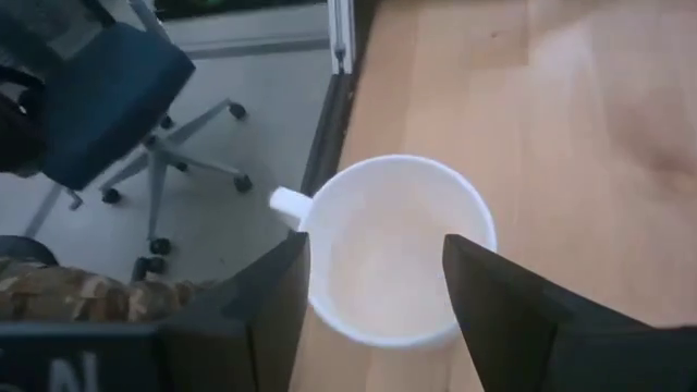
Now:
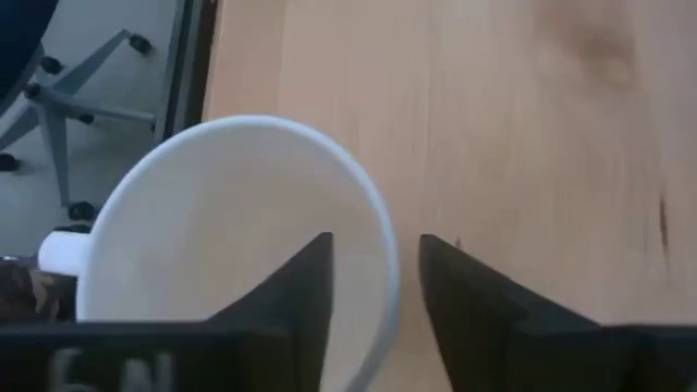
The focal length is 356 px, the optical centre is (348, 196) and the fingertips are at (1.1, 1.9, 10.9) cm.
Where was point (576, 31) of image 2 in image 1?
[647, 146]
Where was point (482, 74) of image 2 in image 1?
[565, 172]
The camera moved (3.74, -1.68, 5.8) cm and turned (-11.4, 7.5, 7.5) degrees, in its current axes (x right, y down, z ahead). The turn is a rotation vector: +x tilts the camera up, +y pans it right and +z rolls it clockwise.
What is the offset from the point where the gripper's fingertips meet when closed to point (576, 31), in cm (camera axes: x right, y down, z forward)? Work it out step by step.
Match in image 1: (647, 146)
Lens distortion: small, but there's too little parallax to triangulate reliably
Depth: about 18.0 cm
Right of the camera: about 11.7 cm
Down from the camera: about -8.5 cm
Offset = (right, down, depth) - fingertips = (11.7, -8.5, 18.0) - (1.1, 1.9, 10.9) = (10.6, -10.4, 7.1) cm
Between the fingers? no
